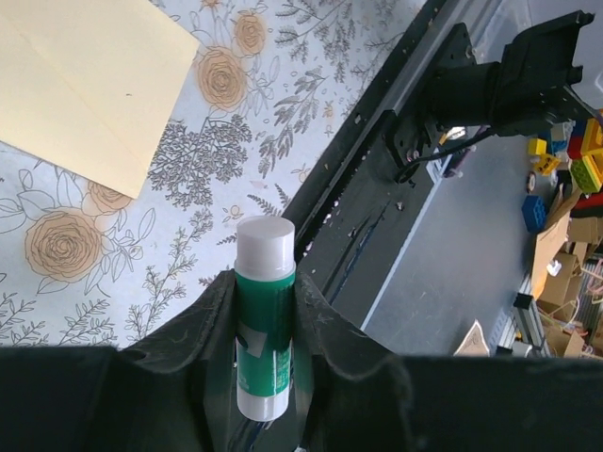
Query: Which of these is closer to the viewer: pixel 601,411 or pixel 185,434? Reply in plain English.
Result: That would be pixel 601,411.
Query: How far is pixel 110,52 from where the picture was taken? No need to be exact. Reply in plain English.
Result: Close to 0.22 m.
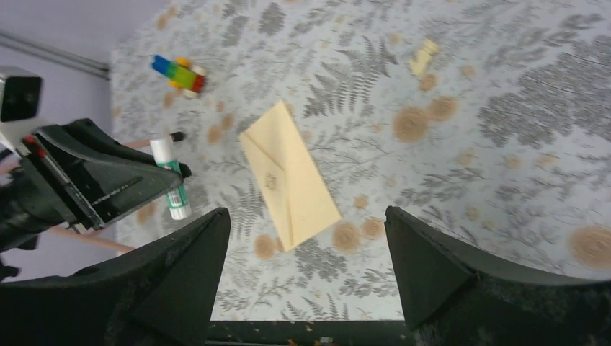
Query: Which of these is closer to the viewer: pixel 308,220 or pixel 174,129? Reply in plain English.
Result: That would be pixel 308,220.
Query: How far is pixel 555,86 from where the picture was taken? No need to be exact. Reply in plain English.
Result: Close to 0.32 m.
